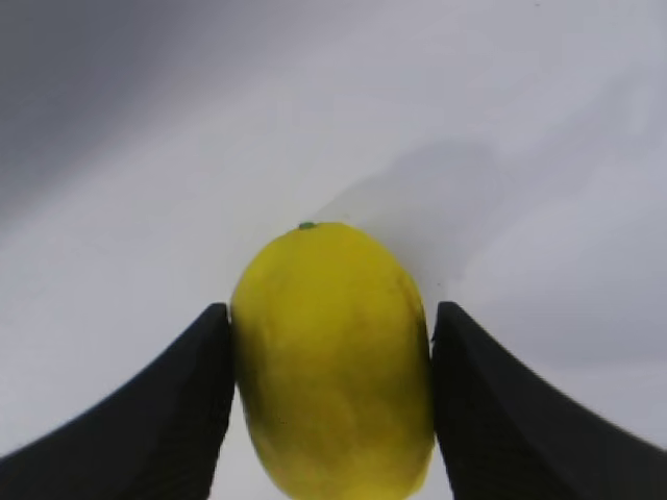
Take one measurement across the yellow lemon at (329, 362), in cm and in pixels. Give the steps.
Actual span ≈ 4.4 cm
Edge pixels: (235, 368), (429, 356)
Span in the image = √((429 − 235)² + (368 − 356)²) = 194 px
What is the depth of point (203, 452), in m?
0.094
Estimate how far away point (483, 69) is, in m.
0.153
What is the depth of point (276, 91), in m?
0.152
